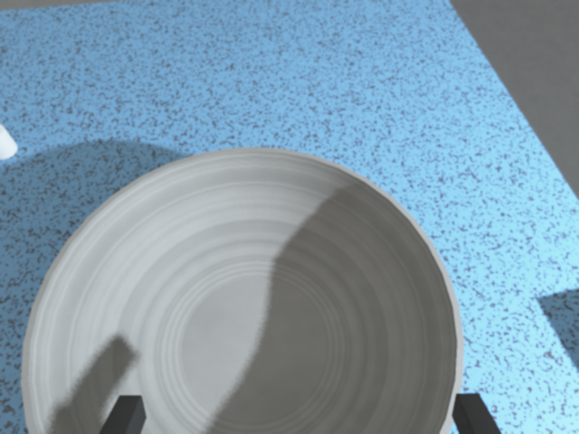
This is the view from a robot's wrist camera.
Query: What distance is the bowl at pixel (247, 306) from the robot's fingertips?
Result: 4.6 inches
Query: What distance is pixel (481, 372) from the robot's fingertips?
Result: 5.7 inches
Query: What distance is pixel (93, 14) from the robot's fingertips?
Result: 16.8 inches
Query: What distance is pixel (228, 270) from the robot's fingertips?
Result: 5.2 inches
